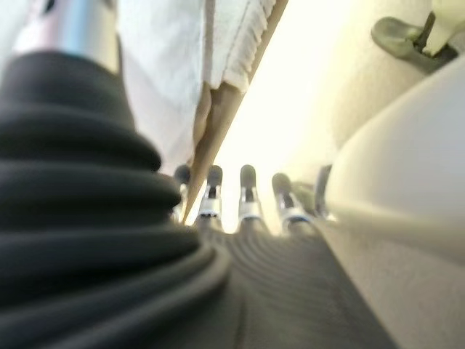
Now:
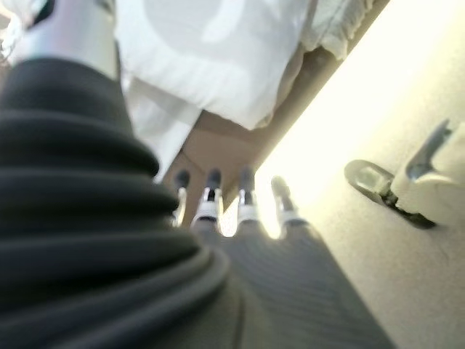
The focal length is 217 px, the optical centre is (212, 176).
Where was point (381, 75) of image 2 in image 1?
[279, 97]
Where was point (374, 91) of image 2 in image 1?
[276, 112]
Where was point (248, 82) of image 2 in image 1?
[160, 132]
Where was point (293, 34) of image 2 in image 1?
[195, 80]
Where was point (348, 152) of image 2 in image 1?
[268, 169]
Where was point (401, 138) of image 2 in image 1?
[306, 150]
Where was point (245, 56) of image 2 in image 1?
[150, 105]
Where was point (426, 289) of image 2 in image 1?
[356, 278]
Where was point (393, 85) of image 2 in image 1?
[290, 105]
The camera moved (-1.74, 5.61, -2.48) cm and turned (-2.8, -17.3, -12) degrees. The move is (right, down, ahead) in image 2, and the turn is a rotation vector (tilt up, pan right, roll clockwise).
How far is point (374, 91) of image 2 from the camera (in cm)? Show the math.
Same point in image 1: (276, 112)
Lens distortion: small
With the camera's turn undone = (276, 112) rotated by (2.8, 17.3, 12) degrees = (375, 114)
Shift in y = 114 - 91 = 23 px
Pixels from centre = 114 - 176 = -62 px
Depth = (focal length · move down - pixels from centre · move ahead) / shift = (217 · 5.61 - (-62) · (-2.48)) / 23 = (1217.37 - 153.76) / 23 = 1063.61 / 23 = 46.2 cm
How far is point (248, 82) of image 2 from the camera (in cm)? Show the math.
Same point in image 1: (160, 132)
Lens distortion: small
With the camera's turn undone = (160, 132) rotated by (2.8, 17.3, 12) degrees = (237, 119)
Shift in y = 119 - 82 = 37 px
Pixels from centre = 119 - 176 = -57 px
Depth = (focal length · move down - pixels from centre · move ahead) / shift = (217 · 5.61 - (-57) · (-2.48)) / 37 = (1217.37 - 141.36) / 37 = 1076.01 / 37 = 29.1 cm
